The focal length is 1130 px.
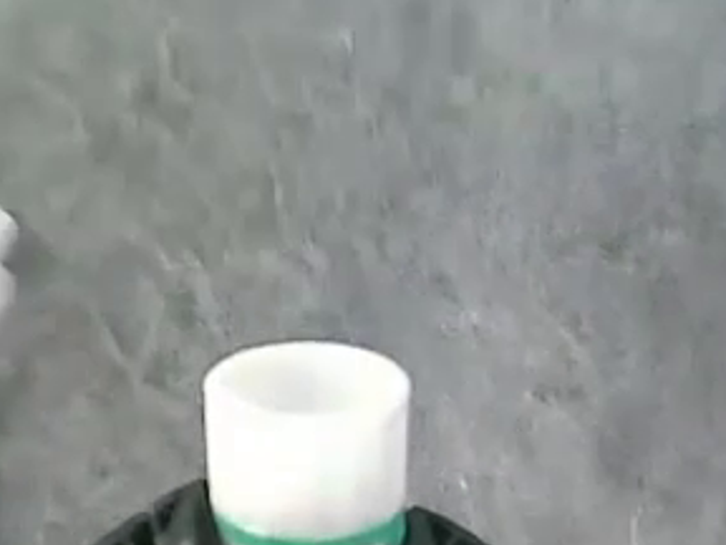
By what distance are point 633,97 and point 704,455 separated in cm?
9.9

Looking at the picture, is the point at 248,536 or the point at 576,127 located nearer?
the point at 248,536

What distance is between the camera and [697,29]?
0.320m

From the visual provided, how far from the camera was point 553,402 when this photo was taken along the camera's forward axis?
301 millimetres

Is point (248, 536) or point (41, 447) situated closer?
point (248, 536)

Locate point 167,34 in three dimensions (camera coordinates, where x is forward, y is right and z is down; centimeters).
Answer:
(30.9, -5.2, -6.3)

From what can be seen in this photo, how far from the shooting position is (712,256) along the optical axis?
1.011 ft

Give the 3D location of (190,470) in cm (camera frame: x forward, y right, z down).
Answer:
(29.6, -4.5, 5.2)

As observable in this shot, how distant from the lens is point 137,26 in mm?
310

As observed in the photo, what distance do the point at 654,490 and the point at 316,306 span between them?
103mm

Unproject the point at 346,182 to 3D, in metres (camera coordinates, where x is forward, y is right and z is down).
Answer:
(0.307, -0.004, -0.024)

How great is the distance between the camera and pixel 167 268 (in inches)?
11.88

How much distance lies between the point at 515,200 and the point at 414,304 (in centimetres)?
3.9

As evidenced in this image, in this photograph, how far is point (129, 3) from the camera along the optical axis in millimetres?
310

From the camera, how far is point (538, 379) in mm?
301

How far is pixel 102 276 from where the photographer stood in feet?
0.988

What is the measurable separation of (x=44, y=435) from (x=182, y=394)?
0.037 m

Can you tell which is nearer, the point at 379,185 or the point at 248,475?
the point at 248,475

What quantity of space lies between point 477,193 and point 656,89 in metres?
0.058

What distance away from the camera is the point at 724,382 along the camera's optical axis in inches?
11.94

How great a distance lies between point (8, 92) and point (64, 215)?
36 mm
